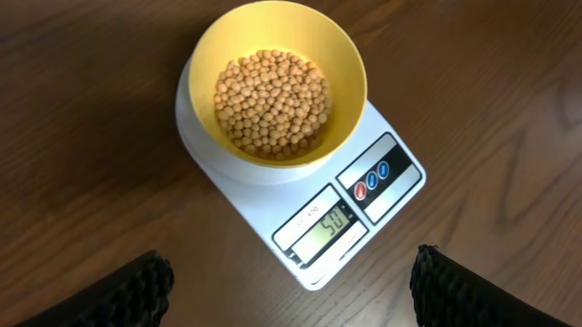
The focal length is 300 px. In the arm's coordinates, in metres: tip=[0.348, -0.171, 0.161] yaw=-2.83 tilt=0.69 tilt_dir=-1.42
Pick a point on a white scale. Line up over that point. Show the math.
White scale: pixel (265, 204)
Where the gripper would land: (267, 246)
Error right in the picture ≈ -0.004 m
Error up in the picture ≈ 0.034 m
Picture right, in the arm's axes = (cos(yaw), sin(yaw)) = (cos(-2.83), sin(-2.83)) = (-0.952, -0.307)
Picture up, in the arm's axes = (-sin(yaw), cos(yaw)) = (0.307, -0.952)
Move = error right × picture right + error up × picture up = -0.004 × (-0.952, -0.307) + 0.034 × (0.307, -0.952) = (0.014, -0.031) m
Goal = tip + move = (0.348, -0.171) + (0.014, -0.031) = (0.362, -0.202) m
Distance to move = √(0.014² + (-0.031)²) = 0.034 m
Lined up already (within 0.02 m)? 0.034 ≥ 0.02, so no
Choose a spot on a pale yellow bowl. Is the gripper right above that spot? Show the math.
Pale yellow bowl: pixel (350, 67)
Where the gripper would land: (267, 246)
Error right in the picture ≈ 0.053 m
Error up in the picture ≈ 0.130 m
Picture right, in the arm's axes = (cos(yaw), sin(yaw)) = (cos(-2.83), sin(-2.83)) = (-0.952, -0.307)
Picture up, in the arm's axes = (-sin(yaw), cos(yaw)) = (0.307, -0.952)
Move = error right × picture right + error up × picture up = 0.053 × (-0.952, -0.307) + 0.130 × (0.307, -0.952) = (-0.011, -0.140) m
Goal = tip + move = (0.348, -0.171) + (-0.011, -0.140) = (0.337, -0.311) m
Distance to move = √((-0.011)² + (-0.140)²) = 0.140 m
Lined up (within 0.02 m)? 0.140 ≥ 0.02, so no
